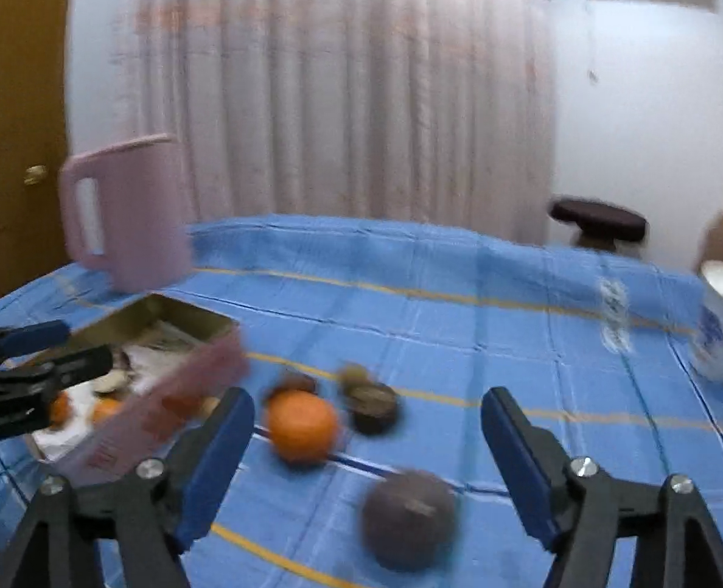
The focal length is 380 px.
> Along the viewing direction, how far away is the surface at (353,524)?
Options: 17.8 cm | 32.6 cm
17.8 cm
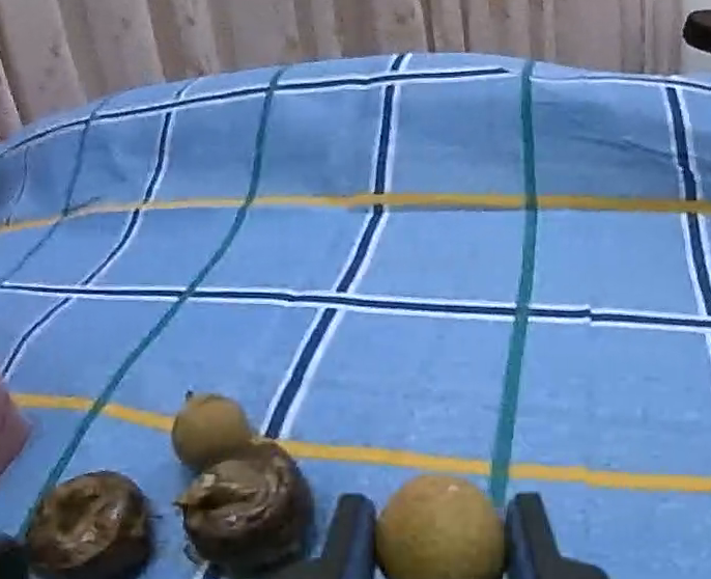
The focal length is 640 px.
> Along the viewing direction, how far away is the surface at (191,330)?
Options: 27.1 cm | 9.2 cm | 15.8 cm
27.1 cm
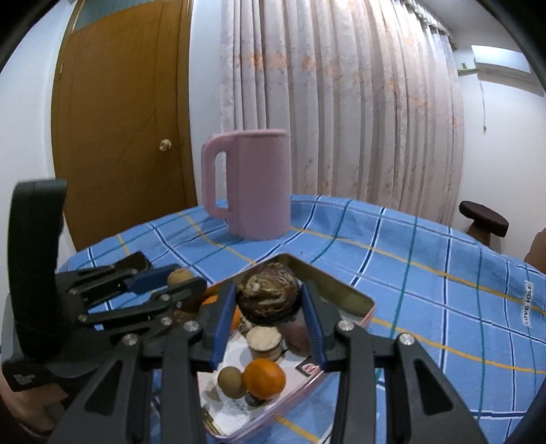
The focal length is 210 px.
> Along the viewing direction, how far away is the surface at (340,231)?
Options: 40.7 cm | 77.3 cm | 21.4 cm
40.7 cm
